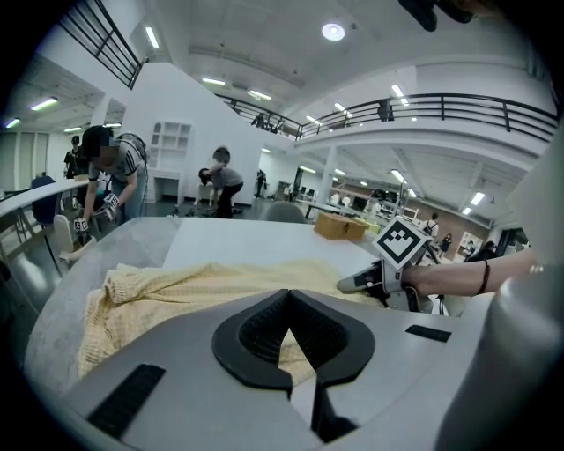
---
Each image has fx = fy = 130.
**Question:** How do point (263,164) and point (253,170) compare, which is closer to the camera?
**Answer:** point (253,170)

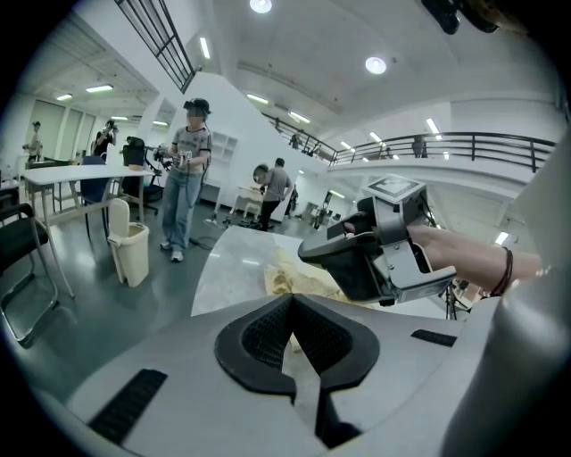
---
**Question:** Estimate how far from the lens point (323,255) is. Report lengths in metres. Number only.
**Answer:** 0.17

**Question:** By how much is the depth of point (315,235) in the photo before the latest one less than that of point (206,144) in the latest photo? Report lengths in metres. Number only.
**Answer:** 0.45

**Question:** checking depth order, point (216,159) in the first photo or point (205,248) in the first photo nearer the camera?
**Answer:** point (205,248) in the first photo

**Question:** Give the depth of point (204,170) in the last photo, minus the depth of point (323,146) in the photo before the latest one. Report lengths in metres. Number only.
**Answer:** -2.52

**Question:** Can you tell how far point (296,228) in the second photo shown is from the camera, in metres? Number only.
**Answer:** 4.52

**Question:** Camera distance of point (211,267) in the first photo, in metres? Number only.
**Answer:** 0.21

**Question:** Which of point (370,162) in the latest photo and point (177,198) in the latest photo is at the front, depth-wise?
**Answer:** point (177,198) in the latest photo

